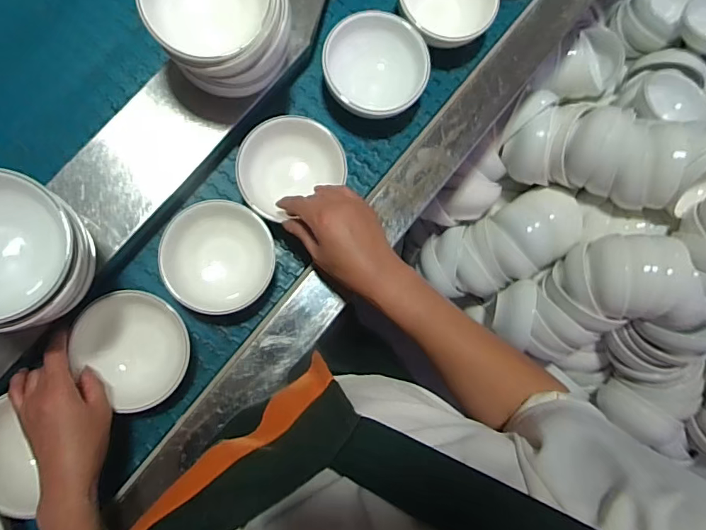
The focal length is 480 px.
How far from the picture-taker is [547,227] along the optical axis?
0.742 metres

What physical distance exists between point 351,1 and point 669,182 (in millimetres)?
461

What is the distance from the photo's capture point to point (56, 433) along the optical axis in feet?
1.213

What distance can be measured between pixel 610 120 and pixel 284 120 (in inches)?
17.88

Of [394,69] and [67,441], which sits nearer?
[67,441]

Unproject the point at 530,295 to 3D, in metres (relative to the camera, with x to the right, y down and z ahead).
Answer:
(0.264, 0.045, 0.744)

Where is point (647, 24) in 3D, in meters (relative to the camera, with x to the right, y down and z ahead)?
(0.511, -0.420, 0.887)

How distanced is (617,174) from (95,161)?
0.647 metres

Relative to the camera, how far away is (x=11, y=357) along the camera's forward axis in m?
0.435

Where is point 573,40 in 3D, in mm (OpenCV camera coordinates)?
(354, -363, 810)

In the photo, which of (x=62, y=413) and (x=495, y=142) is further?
(x=495, y=142)

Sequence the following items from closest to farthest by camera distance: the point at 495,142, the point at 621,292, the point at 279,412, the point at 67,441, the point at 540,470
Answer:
the point at 540,470 → the point at 279,412 → the point at 67,441 → the point at 621,292 → the point at 495,142

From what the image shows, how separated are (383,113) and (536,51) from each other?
0.619 feet

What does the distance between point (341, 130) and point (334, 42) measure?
95mm

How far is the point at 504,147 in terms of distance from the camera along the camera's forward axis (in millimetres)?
743

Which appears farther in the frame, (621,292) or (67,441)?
(621,292)

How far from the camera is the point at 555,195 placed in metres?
0.753

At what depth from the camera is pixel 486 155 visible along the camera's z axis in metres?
0.729

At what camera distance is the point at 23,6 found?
50.3 centimetres

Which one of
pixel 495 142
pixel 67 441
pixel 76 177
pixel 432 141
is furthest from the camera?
pixel 495 142

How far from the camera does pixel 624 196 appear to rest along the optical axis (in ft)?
2.249

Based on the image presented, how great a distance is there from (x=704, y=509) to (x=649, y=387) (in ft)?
2.074

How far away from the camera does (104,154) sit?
1.528 feet
